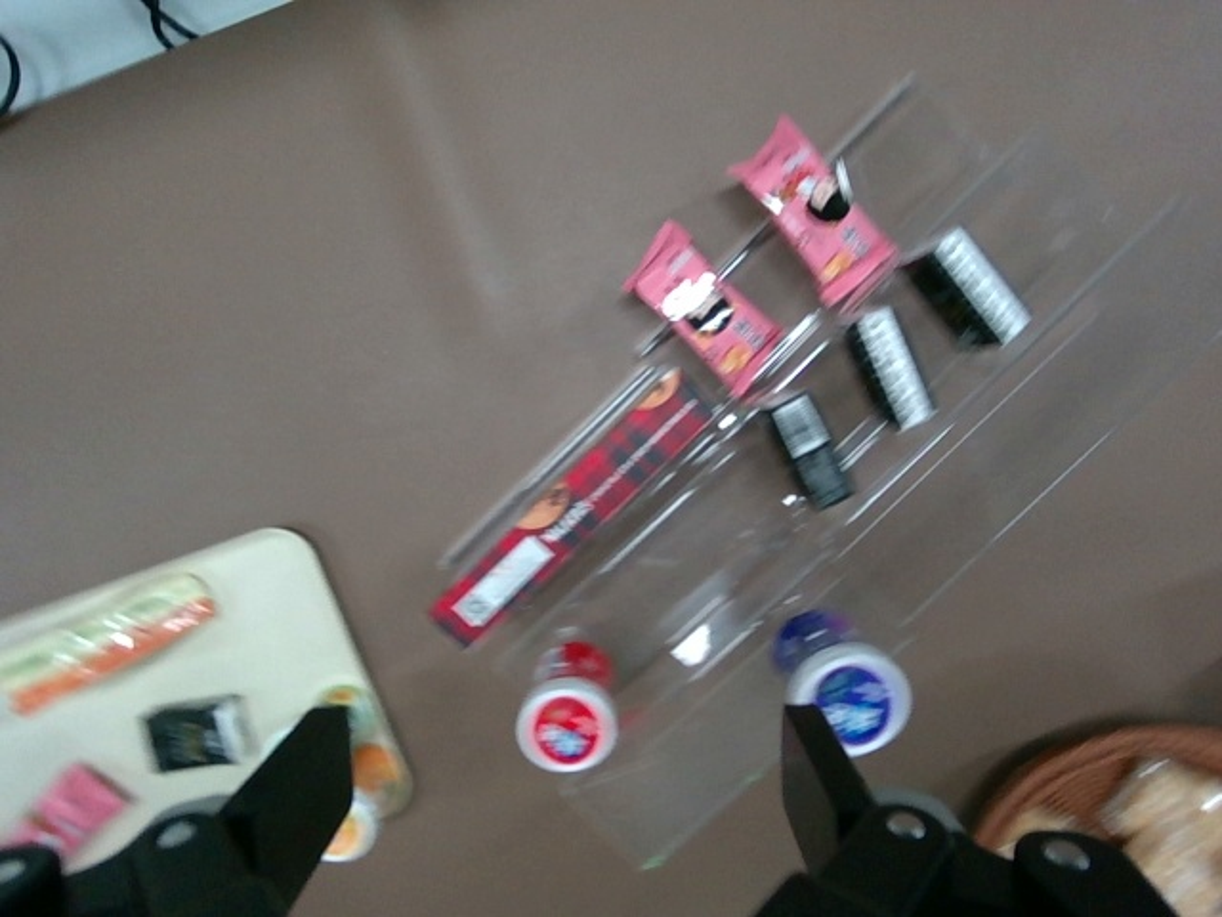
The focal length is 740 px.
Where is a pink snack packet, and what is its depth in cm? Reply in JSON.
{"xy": [718, 323], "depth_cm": 51.7}
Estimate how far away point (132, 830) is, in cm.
64.1
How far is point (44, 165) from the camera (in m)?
0.580
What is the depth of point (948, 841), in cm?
9.3
